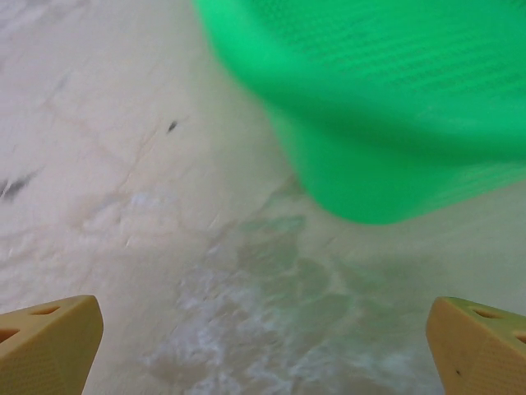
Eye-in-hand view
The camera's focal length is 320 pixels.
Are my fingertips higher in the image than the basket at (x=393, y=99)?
no
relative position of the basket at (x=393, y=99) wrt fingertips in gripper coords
2.4 cm to the right; 6.1 cm up; 0.6 cm back
